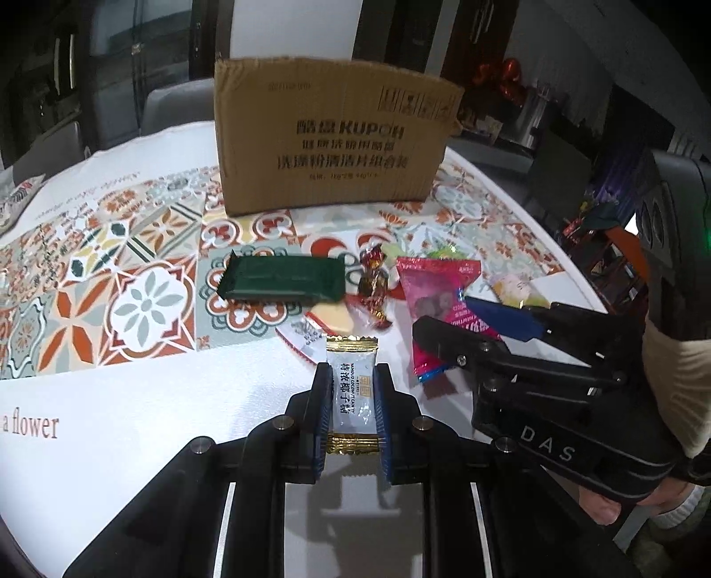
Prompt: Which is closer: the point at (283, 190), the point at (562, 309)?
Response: point at (562, 309)

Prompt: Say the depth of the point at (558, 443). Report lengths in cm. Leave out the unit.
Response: 5.5

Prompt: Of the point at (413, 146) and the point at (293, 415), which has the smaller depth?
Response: point at (293, 415)

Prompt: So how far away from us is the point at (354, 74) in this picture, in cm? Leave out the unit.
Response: 16.2

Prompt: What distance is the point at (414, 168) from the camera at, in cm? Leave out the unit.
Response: 26.6

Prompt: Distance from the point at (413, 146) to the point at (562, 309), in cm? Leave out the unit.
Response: 20.7

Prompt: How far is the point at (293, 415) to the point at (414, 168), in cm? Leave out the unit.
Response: 27.2

